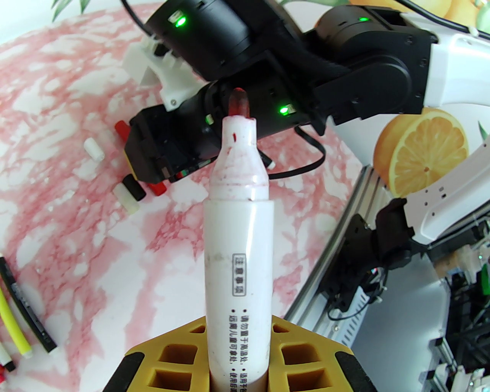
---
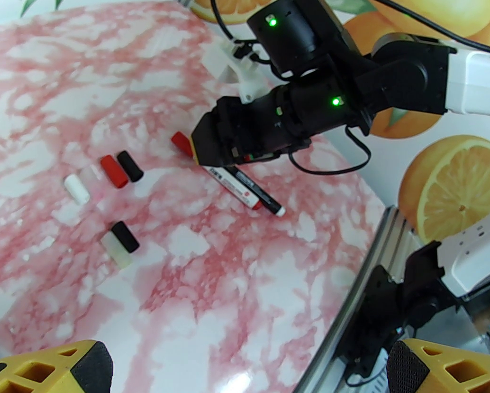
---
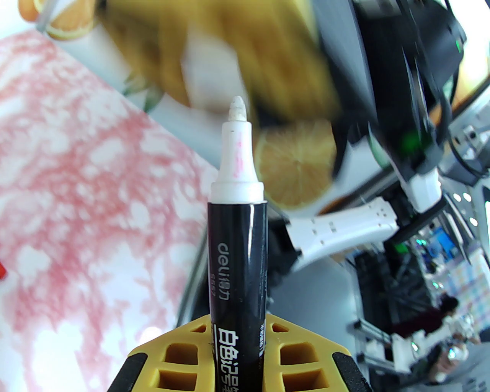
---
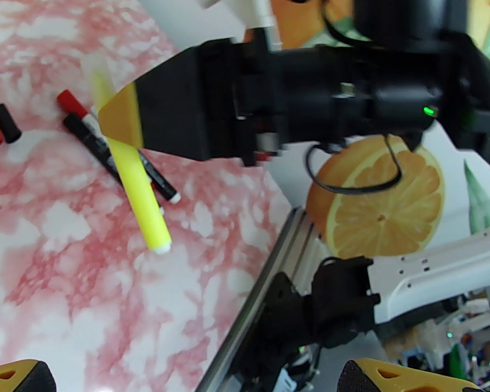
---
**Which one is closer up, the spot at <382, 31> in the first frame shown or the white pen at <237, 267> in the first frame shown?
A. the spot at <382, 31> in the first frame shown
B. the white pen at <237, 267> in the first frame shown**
B. the white pen at <237, 267> in the first frame shown

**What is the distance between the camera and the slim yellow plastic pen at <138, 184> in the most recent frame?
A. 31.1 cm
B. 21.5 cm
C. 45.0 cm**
B. 21.5 cm

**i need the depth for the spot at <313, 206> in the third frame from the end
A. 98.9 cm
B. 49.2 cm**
B. 49.2 cm

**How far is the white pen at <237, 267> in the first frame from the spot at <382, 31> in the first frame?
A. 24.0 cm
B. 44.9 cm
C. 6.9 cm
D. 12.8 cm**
D. 12.8 cm

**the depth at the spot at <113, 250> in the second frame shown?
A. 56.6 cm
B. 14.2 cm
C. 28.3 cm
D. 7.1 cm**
C. 28.3 cm

